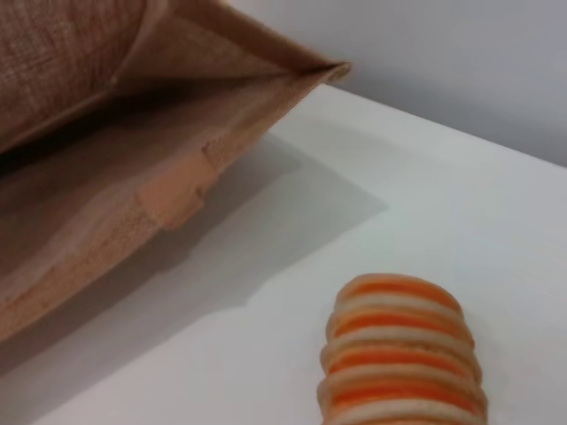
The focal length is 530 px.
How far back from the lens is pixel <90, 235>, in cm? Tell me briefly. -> Close to 25.7 centimeters.
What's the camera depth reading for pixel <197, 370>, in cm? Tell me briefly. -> 24.4 centimeters or so.
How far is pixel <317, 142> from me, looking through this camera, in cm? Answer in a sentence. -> I'd say 37.9 centimeters.
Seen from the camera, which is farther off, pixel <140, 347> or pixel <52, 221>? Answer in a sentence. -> That's pixel <52, 221>.
